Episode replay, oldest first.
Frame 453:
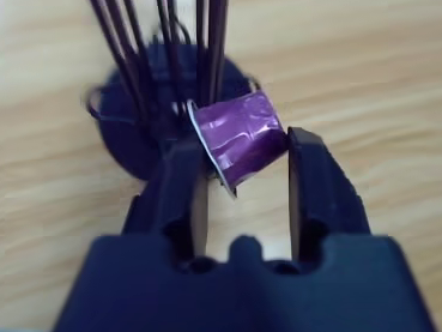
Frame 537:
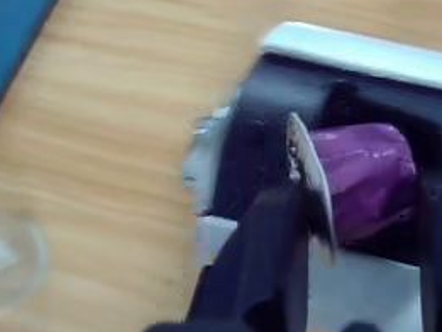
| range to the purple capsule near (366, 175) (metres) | 0.11 |
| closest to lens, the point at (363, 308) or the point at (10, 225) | point at (363, 308) |
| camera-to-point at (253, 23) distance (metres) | 0.40 |
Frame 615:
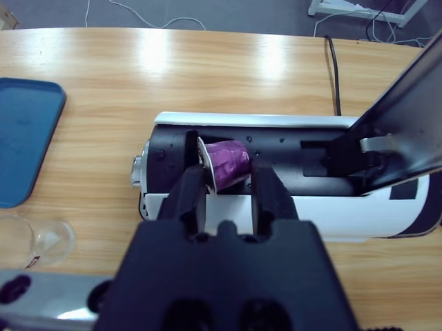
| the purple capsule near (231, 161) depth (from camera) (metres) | 0.12 |
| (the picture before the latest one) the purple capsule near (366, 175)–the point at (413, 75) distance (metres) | 0.04 |
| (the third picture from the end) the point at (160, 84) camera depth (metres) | 0.26 |
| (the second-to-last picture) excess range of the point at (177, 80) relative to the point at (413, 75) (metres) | 0.27 |
